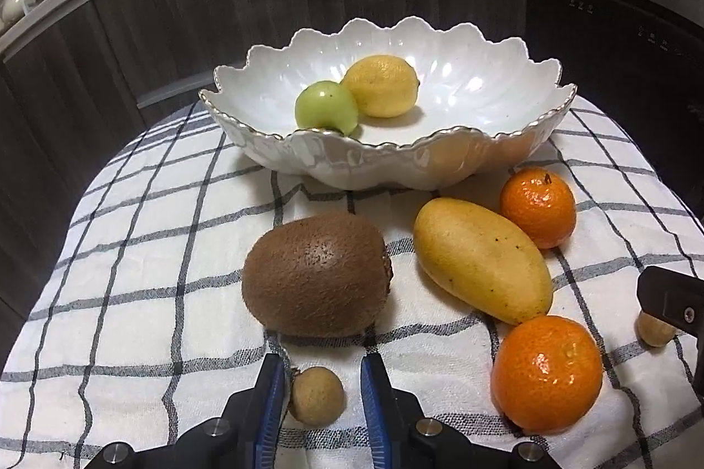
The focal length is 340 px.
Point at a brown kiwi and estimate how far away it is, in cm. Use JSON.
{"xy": [318, 274], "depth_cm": 12.6}
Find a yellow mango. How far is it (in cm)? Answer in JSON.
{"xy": [472, 252], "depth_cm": 13.6}
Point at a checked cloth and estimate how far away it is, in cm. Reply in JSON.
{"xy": [139, 337], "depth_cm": 17.3}
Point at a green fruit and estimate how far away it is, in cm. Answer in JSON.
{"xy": [324, 104], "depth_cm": 22.3}
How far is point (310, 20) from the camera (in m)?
0.603
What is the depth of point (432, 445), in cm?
7.2
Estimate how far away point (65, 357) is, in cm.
17.0
